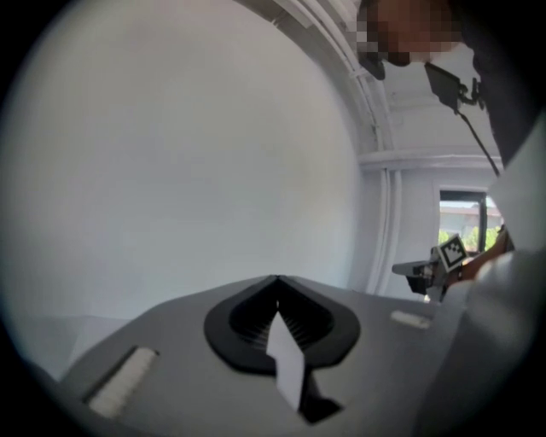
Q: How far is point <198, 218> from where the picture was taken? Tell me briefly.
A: Approximately 32.2cm.
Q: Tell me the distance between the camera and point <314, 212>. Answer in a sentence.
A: Its depth is about 73.3cm.
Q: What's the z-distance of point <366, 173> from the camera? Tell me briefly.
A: Estimated at 161.8cm.
